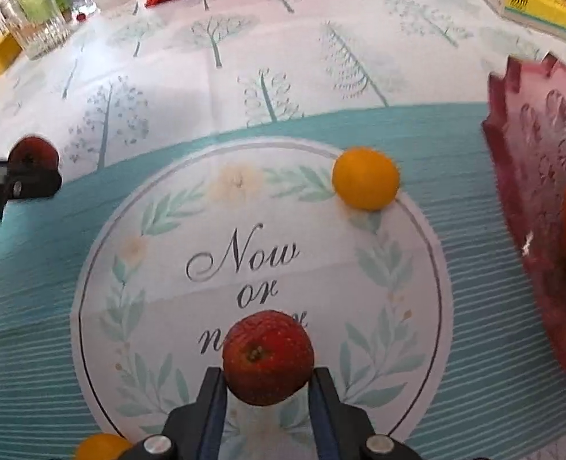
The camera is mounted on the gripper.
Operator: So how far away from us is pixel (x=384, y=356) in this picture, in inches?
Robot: I'd estimate 5.7 in.
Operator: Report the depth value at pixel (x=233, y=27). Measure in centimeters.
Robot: It's 31.4 cm away.
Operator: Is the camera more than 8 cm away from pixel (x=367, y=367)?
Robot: yes
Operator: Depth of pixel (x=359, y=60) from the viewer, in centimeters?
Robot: 26.3 cm or so.
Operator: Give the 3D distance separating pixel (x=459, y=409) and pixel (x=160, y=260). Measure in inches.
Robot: Straight line: 6.6 in.
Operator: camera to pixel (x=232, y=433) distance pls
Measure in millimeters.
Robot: It's 133 mm away.
